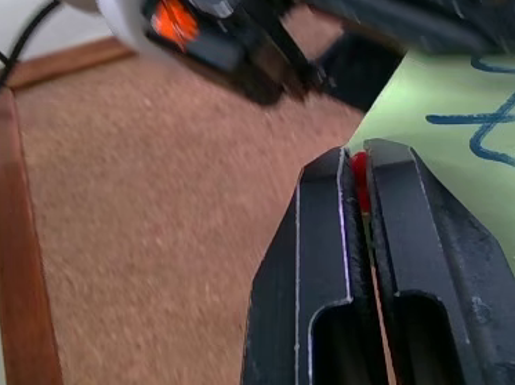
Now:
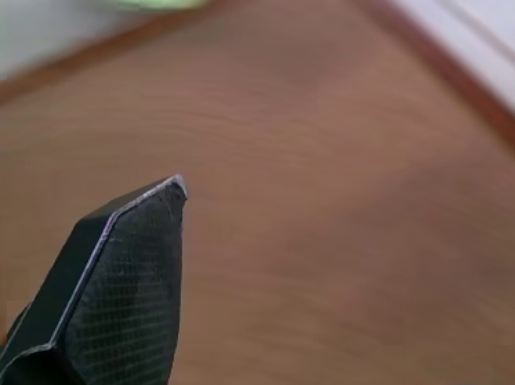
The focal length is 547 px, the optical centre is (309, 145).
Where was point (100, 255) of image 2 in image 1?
on the gripper
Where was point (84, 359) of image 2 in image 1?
on the gripper
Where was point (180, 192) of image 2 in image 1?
on the gripper
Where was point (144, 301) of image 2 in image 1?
on the gripper
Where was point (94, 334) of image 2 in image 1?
on the gripper
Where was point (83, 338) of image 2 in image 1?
on the gripper
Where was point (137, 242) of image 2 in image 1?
on the gripper
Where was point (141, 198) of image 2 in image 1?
on the gripper
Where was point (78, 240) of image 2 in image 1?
on the gripper
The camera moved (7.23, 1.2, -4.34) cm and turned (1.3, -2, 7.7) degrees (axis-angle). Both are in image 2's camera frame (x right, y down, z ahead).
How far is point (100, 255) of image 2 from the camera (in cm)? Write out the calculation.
Same point in image 1: it moves with the camera, so can't triangulate
Depth by eye ≈ 7.2 cm
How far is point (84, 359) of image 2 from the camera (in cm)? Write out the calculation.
Same point in image 1: it moves with the camera, so can't triangulate
Depth by eye ≈ 6.4 cm
